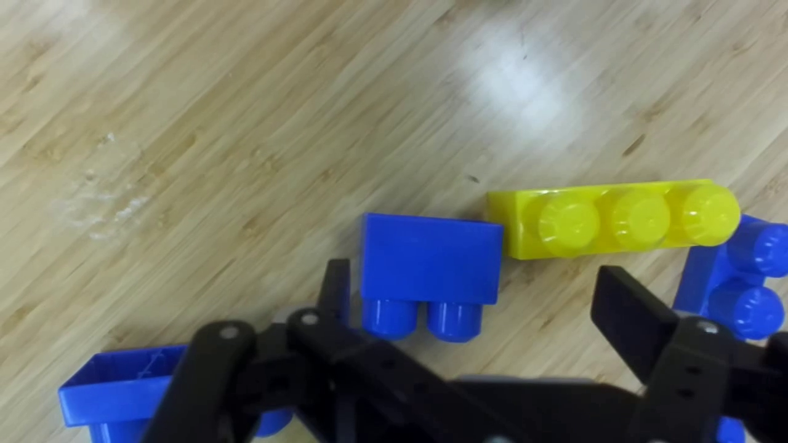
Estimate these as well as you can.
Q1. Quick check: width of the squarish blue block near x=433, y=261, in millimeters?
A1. 64 millimeters.

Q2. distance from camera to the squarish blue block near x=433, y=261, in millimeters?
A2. 204 millimeters.

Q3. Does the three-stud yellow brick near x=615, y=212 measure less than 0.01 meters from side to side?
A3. Nope.

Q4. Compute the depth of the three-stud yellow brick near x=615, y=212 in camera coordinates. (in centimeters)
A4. 18.9 centimeters.

